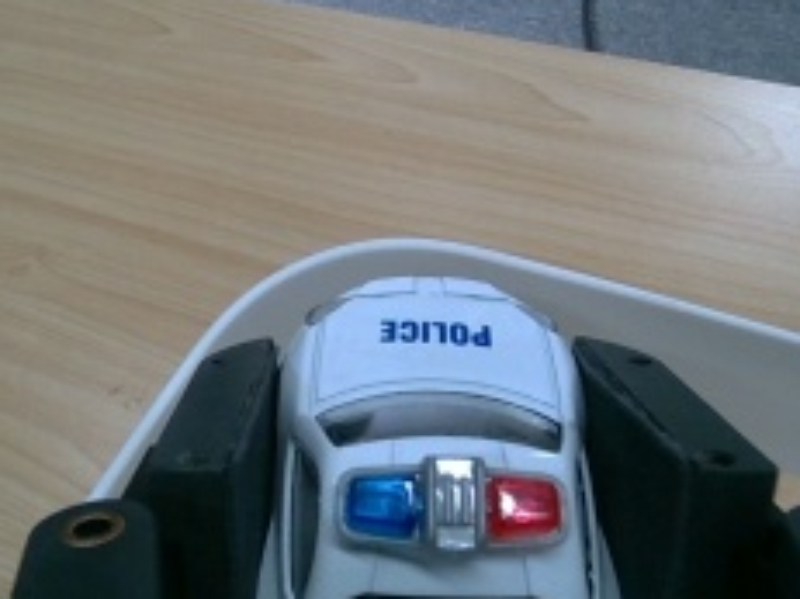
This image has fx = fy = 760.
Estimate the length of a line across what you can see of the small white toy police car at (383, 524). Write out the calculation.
Actual size ≈ 3.6 cm
Opposite edges: (271, 524), (593, 524)
Size in the image = 593 − 271 = 322 px
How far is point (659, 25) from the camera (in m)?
1.294
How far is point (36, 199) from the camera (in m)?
0.355
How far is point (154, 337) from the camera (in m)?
0.307
